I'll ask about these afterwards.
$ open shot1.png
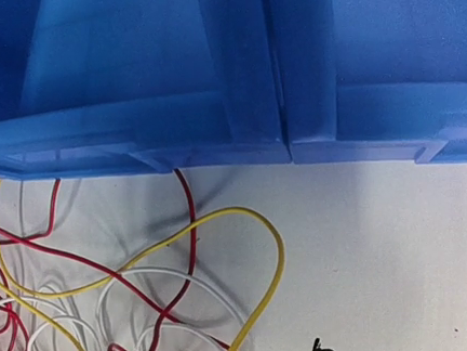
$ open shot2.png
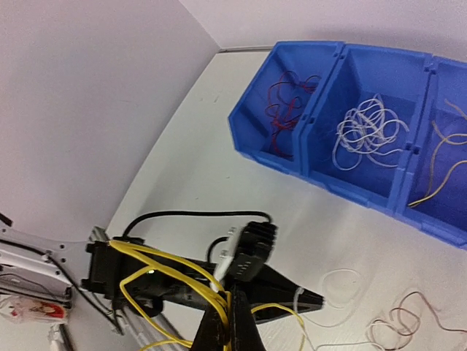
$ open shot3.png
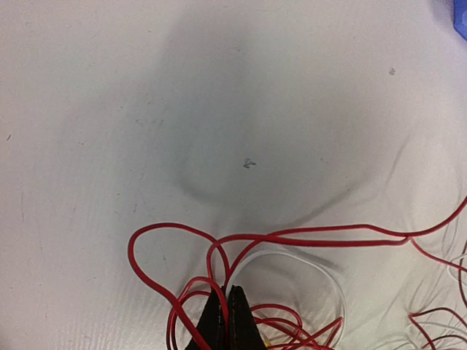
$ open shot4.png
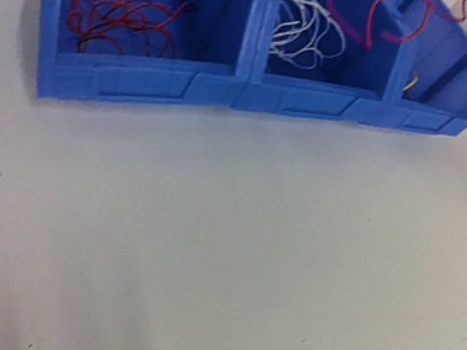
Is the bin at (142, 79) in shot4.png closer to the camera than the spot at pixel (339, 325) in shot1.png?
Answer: No.
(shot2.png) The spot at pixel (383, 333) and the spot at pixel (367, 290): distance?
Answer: 7.1 cm.
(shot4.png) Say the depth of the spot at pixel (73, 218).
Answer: 26.4 cm.
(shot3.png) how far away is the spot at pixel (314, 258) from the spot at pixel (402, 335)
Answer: 9.9 cm.
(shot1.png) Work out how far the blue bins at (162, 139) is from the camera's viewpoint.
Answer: 9.4 cm.
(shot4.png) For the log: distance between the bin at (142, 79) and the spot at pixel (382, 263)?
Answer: 24.9 cm.
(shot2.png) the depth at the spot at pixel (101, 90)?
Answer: 62.1 cm.
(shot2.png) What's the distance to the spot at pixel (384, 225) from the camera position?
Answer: 32.1 cm.
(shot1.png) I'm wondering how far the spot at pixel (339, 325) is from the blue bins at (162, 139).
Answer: 9.5 cm.
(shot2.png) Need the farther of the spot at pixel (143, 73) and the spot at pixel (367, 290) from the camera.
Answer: The spot at pixel (143, 73).
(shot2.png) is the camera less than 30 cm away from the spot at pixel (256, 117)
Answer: No.
